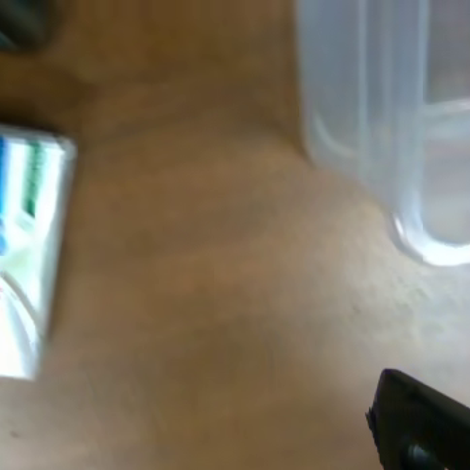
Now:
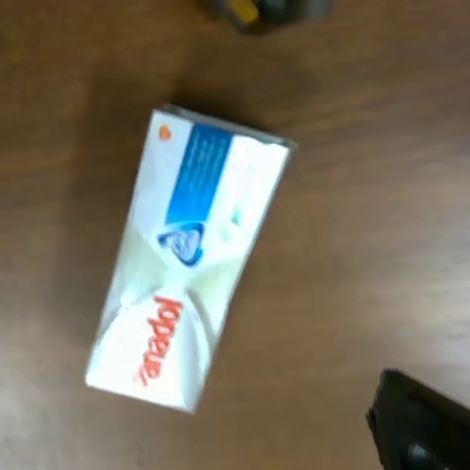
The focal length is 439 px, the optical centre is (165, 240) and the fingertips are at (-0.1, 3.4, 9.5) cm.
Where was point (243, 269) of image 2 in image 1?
[52, 251]
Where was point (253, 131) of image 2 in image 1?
[37, 133]
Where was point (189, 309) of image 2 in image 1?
[6, 289]
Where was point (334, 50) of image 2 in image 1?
[101, 61]
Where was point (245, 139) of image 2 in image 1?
[22, 142]
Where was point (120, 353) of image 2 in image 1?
out of view
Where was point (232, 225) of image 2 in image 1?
[27, 215]
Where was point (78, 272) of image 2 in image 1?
out of view
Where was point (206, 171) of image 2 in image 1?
out of view
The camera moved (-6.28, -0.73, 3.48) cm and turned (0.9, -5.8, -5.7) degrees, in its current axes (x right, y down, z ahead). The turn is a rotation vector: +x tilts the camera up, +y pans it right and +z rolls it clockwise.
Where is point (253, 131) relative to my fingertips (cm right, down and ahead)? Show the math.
Same point in image 1: (37, 133)
Lens distortion: small
With the camera's turn undone = (37, 133) rotated by (-0.9, 5.8, 5.7) degrees = (95, 133)
Disparity in x = 95 - 253 = -158 px
Pixels from centre = 95 - 165 = -70 px
Depth = (focal length * move right - pixels from centre * move ahead) / disparity = (439 * (-6.28) - (-70) * 3.48) / (-158) = (-2756.92 - (-243.6)) / (-158) = -2513.32 / (-158) = 15.9 cm
Right of the camera = (x - centre x) * depth / focal length = (253 - 165) * 15.9 / 439 = 3.2 cm
Down from the camera = (y - centre y) * depth / focal length = (131 - 240) * 15.9 / 439 = -3.9 cm
Offset = (right, down, depth) - fingertips = (3.2, -3.9, 15.9) - (-0.1, 3.4, 9.5) = (3.3, -7.3, 6.4) cm
If I closed now, would that point be between the fingertips? no
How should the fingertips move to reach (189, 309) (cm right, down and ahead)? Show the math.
Same point in image 1: (6, 289)
Lens distortion: small
With the camera's turn undone = (6, 289) rotated by (-0.9, 5.8, 5.7) degrees = (50, 281)
Disparity in x = 50 - 189 = -139 px
Pixels from centre = 50 - 165 = -115 px
Depth = (focal length * move right - pixels from centre * move ahead) / disparity = (439 * (-6.28) - (-115) * 3.48) / (-139) = (-2756.92 - (-400.2)) / (-139) = -2356.72 / (-139) = 17.0 cm
Right of the camera = (x - centre x) * depth / focal length = (189 - 165) * 17.0 / 439 = 0.9 cm
Down from the camera = (y - centre y) * depth / focal length = (309 - 240) * 17.0 / 439 = 2.7 cm
Offset = (right, down, depth) - fingertips = (0.9, 2.7, 17.0) - (-0.1, 3.4, 9.5) = (1.0, -0.7, 7.5) cm
If I closed now, would that point be between the fingertips? no
